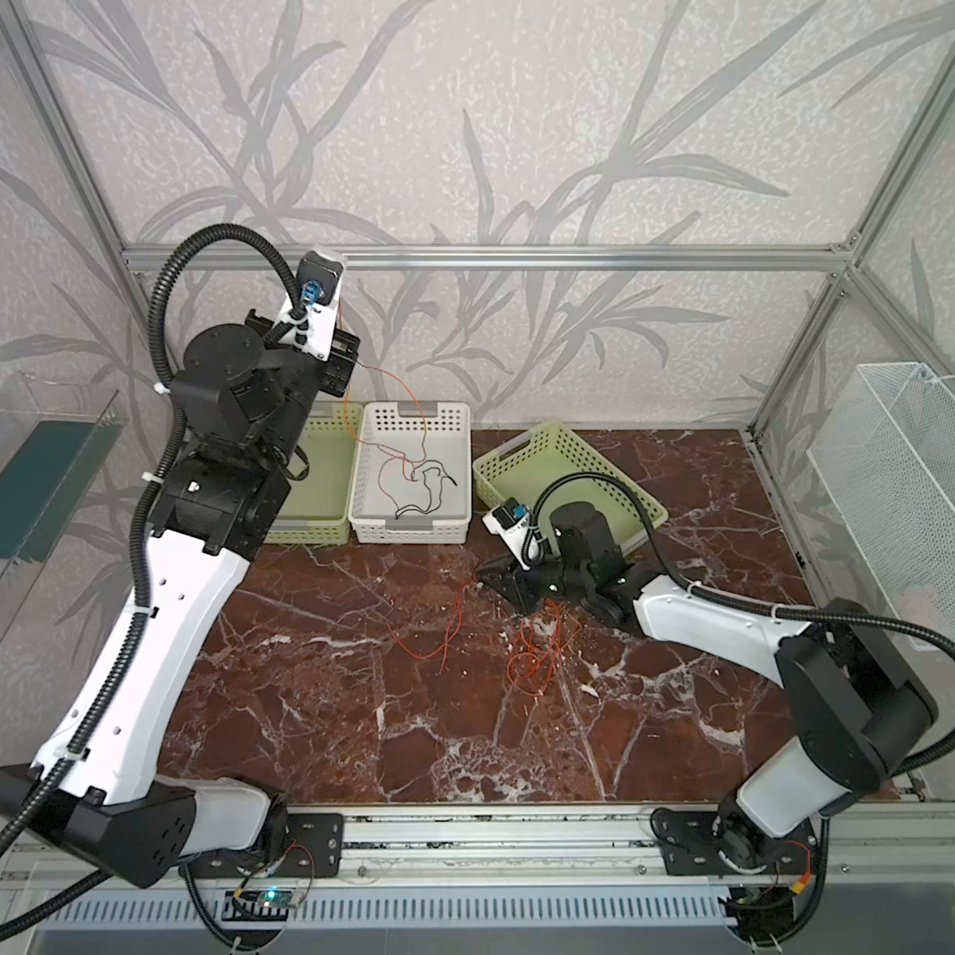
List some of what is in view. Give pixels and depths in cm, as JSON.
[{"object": "aluminium base rail", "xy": [871, 846], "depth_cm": 76.5}]
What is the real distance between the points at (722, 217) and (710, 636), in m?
0.708
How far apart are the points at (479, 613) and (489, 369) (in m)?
0.489
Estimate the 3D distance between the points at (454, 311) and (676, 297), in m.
0.401
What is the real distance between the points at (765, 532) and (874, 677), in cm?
63.1
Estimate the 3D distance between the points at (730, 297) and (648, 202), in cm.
25.8
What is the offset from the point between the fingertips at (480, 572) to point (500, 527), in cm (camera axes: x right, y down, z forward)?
2.3, -7.4, -8.4
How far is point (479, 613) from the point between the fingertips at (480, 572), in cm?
12.5
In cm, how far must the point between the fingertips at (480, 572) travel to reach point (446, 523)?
14.7
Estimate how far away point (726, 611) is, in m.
0.558
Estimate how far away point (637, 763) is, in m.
0.824
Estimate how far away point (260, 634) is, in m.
0.942
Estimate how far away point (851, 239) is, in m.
0.950
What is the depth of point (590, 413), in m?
1.235
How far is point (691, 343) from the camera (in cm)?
113.4
